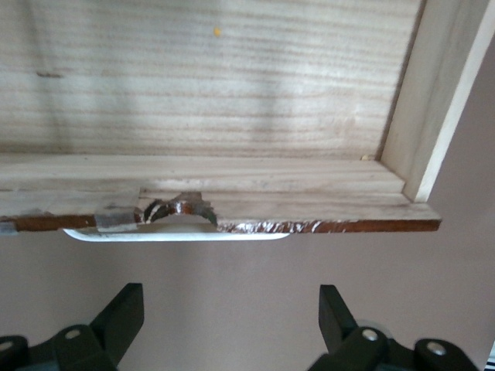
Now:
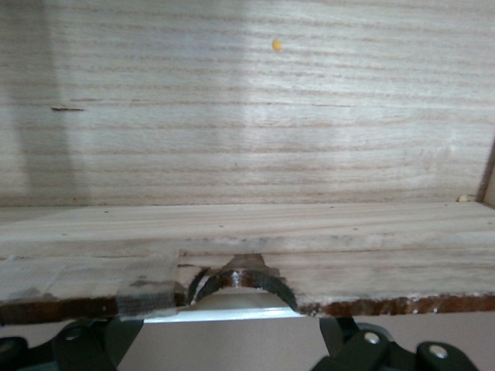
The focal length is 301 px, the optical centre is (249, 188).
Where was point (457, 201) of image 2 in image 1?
[360, 159]
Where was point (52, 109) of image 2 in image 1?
[37, 75]
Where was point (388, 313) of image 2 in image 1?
[281, 231]
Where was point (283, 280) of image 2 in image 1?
[211, 209]
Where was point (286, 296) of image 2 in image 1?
[213, 219]
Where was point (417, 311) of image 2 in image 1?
[300, 230]
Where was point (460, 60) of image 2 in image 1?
[362, 50]
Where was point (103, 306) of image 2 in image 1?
[86, 221]
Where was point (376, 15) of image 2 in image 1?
[295, 11]
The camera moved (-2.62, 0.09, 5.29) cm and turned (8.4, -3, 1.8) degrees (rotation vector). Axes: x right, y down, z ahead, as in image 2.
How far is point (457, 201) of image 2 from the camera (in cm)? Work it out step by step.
Match in image 1: (360, 159)
Lens distortion: small
Corrected for the turn = (360, 159) rotated by (-8.4, 3, -1.8) degrees = (377, 199)
Parallax in x = 377 - 457 = -80 px
Pixels from centre = 377 - 249 = 128 px
Depth = (focal length * move right - pixels from centre * move ahead) / parallax = (301 * (-2.62) - 128 * 5.29) / (-80) = (-788.62 - 677.12) / (-80) = -1465.74 / (-80) = 18.3 cm
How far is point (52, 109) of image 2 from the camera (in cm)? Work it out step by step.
Match in image 1: (37, 75)
Lens distortion: small
Corrected for the turn = (37, 75) rotated by (-8.4, 3, -1.8) degrees = (65, 132)
Parallax in y = 132 - 109 = 23 px
Pixels from centre = 132 - 188 = -56 px
Depth = (focal length * move down - pixels from centre * move ahead) / parallax = (301 * 0.09 - (-56) * 5.29) / 23 = (27.09 - (-296.24)) / 23 = 323.33 / 23 = 14.1 cm
